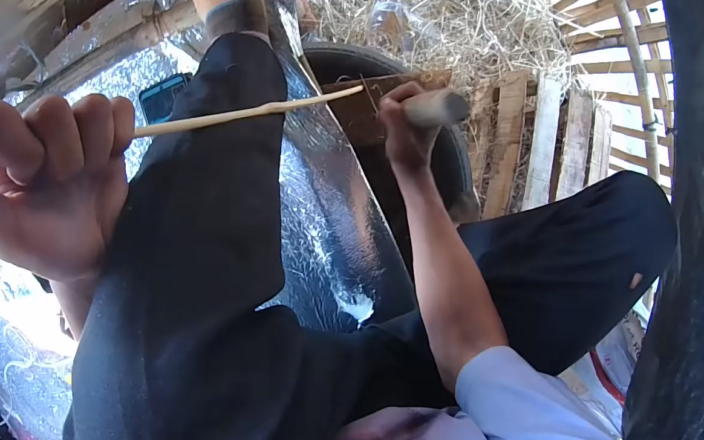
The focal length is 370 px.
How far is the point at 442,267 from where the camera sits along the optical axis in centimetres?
39.1

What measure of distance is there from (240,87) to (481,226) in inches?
17.76

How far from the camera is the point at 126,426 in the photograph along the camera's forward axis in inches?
3.91

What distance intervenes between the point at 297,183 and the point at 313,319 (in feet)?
0.683

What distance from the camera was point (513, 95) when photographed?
769mm

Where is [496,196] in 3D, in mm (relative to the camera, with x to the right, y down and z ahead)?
(334, -48, 807)

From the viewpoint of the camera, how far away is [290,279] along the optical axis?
1.709 feet

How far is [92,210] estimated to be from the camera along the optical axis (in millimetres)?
156

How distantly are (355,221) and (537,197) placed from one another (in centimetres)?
50.0

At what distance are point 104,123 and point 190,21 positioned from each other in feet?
1.211

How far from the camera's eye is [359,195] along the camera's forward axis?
0.503m

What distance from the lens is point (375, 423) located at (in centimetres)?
30.9

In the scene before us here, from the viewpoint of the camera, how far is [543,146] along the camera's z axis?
756 millimetres

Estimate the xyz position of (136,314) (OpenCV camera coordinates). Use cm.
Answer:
(-8.4, 3.9, 12.6)

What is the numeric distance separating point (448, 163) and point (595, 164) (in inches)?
19.49

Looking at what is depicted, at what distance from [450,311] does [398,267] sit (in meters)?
0.172

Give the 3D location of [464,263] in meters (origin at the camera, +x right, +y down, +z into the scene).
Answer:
(0.123, 0.048, 0.390)

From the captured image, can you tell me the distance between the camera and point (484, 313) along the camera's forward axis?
0.365m
